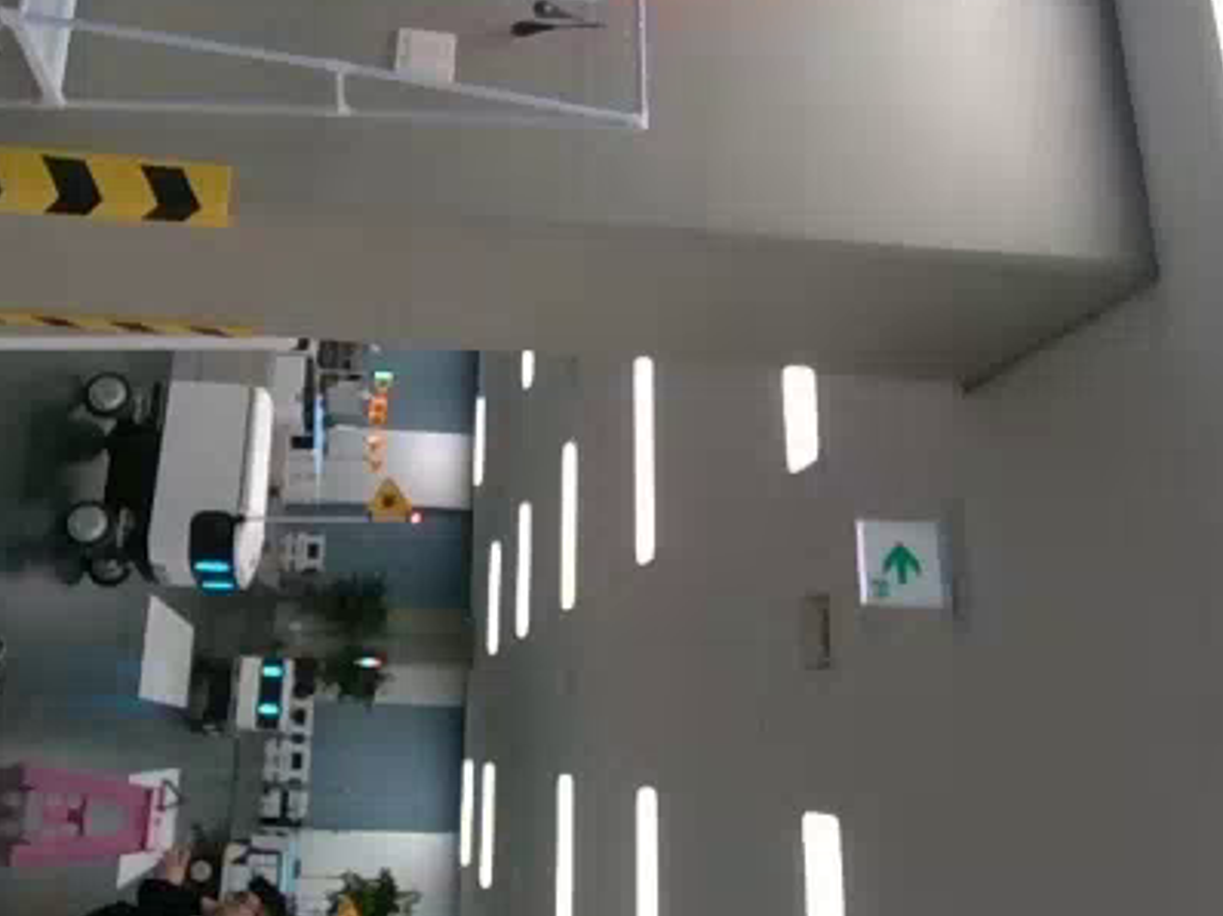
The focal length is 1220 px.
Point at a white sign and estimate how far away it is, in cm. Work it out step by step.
Position in the image: (901, 551)
Edge pixels: (858, 565), (944, 565)
Size in pixels = 944 − 858 = 86 px
Physical size ≈ 23.5 cm
Depth = focal length × physical size ÷ size in pixels = 1220 × 23.5 ÷ 86 = 333.4 cm
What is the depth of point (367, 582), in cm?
1019.0
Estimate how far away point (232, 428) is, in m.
4.646
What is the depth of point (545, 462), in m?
9.217
